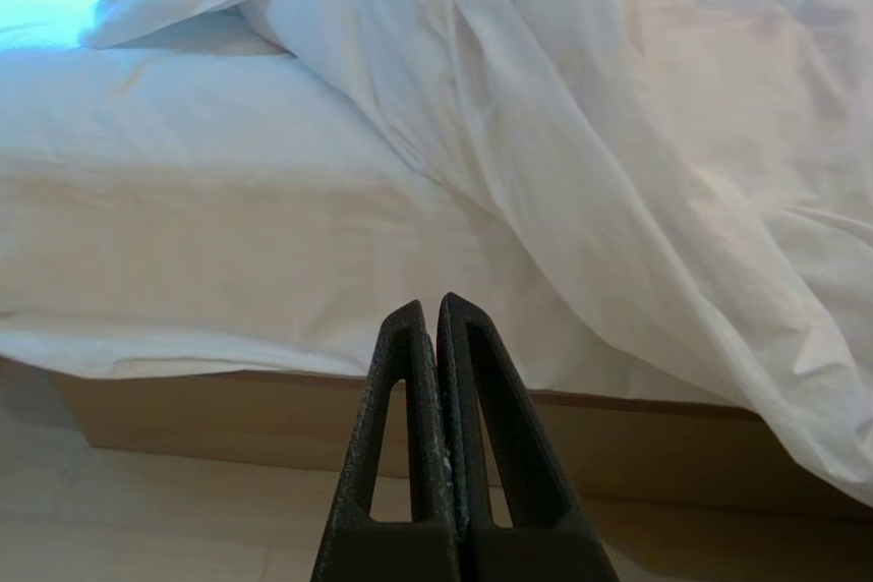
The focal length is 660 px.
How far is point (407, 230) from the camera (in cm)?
62.8
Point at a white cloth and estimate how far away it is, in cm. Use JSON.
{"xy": [733, 139], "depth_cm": 54.8}
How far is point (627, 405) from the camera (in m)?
0.791
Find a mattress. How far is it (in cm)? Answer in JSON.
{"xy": [140, 213], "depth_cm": 66.9}
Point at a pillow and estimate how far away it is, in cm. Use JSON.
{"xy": [131, 7], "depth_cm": 72.2}
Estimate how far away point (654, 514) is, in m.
0.938
